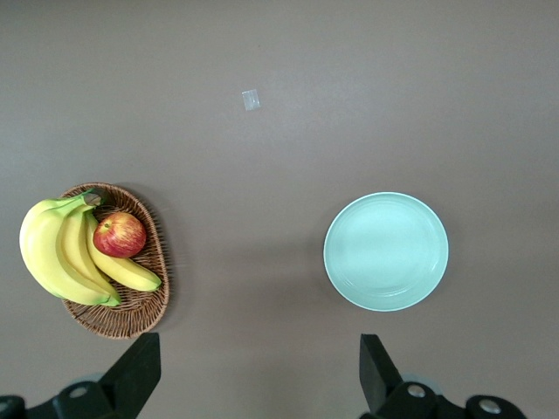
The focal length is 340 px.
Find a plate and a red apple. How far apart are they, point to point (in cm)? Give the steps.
Plate: at (387, 242), depth: about 55.9 cm
Red apple: at (119, 236), depth: about 52.4 cm
Difference in the image plane: about 42.7 cm
Depth difference = 55.9 - 52.4 = 3.5 cm
Total distance = sqrt(difference in the image plane^2 + depth difference^2) = sqrt(42.7^2 + 3.5^2) = 42.8 cm
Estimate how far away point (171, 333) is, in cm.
62.2
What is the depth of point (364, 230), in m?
0.56
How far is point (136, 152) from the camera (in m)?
0.58
